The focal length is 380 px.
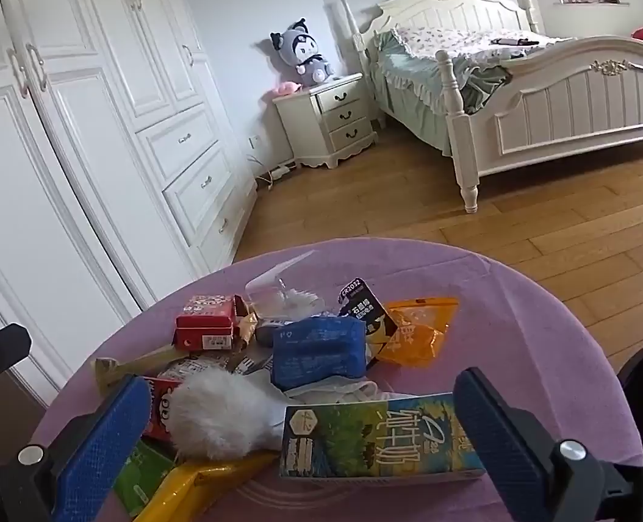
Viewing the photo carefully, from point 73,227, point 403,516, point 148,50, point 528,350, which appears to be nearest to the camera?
point 403,516

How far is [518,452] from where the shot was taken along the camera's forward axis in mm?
71

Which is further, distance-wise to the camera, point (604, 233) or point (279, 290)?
point (604, 233)

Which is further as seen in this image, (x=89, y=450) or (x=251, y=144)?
(x=251, y=144)

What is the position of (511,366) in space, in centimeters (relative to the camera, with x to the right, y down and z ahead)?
(13.9, 7.5, 24.1)

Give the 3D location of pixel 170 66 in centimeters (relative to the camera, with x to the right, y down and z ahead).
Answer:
(-71.9, -95.2, 154.2)

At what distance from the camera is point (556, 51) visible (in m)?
1.202

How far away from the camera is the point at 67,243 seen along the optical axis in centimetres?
73.8

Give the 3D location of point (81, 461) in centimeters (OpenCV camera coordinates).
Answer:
(-5.5, 4.6, 6.4)

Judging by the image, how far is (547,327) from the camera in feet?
0.838

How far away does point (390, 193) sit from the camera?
197.3 cm

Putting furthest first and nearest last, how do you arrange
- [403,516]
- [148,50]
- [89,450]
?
[148,50] > [403,516] > [89,450]

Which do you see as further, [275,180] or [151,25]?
[275,180]

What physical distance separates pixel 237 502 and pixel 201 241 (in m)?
1.352

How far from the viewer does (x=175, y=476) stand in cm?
19.2

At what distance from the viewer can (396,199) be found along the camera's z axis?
1893mm

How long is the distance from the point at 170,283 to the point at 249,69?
2038 mm

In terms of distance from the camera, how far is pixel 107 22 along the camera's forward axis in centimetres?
100.6

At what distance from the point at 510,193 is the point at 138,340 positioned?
66.05 inches

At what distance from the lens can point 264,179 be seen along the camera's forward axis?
2734mm

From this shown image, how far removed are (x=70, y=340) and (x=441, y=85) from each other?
155.2cm

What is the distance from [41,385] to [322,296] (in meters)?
0.603

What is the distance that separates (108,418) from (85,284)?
85.4cm
